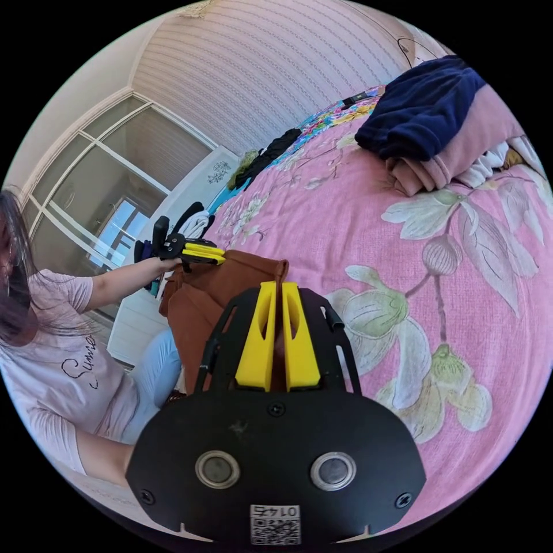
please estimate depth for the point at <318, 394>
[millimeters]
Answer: 48mm.
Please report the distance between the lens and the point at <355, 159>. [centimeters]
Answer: 25cm.
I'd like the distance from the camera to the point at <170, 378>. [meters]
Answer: 0.56m.
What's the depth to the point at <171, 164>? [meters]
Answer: 1.55m.
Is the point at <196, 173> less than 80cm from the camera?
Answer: No.
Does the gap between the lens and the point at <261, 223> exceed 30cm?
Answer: Yes.
